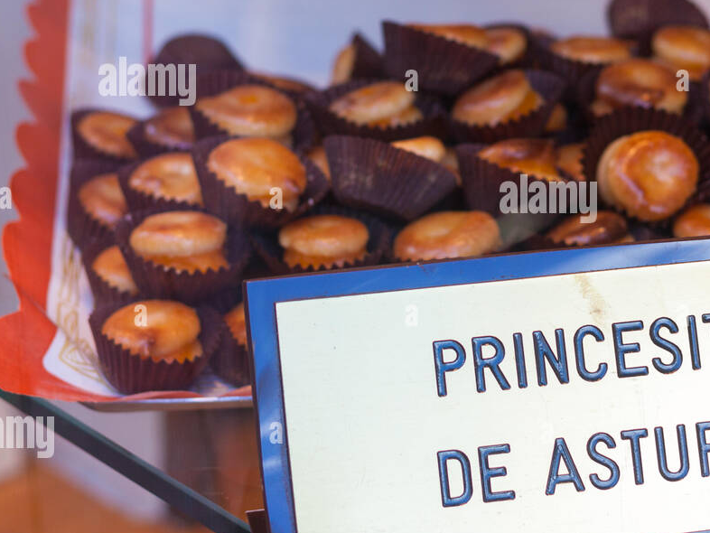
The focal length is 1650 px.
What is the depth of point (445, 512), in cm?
36.0
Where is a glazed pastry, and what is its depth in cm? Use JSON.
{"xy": [447, 236], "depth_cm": 44.1}
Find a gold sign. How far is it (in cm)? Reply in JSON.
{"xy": [613, 406], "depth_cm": 36.7}
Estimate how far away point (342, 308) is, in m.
0.365
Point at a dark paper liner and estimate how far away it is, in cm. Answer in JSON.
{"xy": [371, 249], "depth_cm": 45.0}
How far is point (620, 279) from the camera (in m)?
0.372
